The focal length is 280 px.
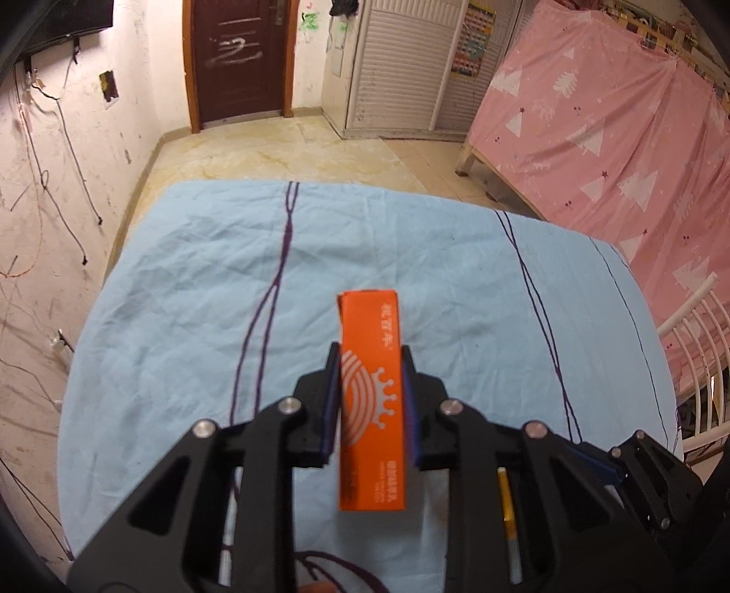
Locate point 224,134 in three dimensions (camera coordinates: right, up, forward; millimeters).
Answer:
(-1161, 1234, 1795)

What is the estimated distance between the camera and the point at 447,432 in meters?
0.071

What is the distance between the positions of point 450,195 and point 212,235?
167.5 cm

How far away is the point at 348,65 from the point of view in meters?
1.445

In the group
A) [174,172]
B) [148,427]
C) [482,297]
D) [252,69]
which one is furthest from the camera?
[252,69]

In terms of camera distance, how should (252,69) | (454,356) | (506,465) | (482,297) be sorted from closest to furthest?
1. (506,465)
2. (454,356)
3. (482,297)
4. (252,69)

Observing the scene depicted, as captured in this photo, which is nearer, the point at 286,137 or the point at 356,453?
the point at 356,453

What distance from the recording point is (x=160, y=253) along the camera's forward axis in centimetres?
16.8

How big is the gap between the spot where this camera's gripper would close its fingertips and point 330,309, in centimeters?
5.3

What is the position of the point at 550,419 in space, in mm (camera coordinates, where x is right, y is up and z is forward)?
(122, -89, 145)

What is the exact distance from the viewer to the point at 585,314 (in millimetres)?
208

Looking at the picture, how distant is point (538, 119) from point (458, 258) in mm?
1542

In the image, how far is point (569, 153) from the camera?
1048mm

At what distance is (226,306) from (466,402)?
0.512 feet

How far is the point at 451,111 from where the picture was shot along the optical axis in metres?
1.986

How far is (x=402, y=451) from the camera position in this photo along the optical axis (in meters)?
0.090

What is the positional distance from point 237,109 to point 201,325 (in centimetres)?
252.1

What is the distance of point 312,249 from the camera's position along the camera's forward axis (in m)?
0.195

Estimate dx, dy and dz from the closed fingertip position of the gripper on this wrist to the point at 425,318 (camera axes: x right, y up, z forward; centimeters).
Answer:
(3.6, 1.5, 4.8)

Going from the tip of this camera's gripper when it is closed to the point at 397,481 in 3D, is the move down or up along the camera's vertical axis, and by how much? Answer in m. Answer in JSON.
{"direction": "down", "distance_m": 0.034}

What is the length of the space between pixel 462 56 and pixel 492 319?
2.374 metres

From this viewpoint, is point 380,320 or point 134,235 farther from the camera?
point 134,235

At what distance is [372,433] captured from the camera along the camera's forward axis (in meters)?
0.093

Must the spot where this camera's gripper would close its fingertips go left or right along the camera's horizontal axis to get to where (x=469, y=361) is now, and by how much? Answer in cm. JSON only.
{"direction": "right", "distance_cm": 6.3}

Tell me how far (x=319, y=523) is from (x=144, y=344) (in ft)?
0.468

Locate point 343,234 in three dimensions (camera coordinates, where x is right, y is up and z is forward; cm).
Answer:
(-2.0, 4.1, 21.0)

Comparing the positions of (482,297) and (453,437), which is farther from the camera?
(482,297)
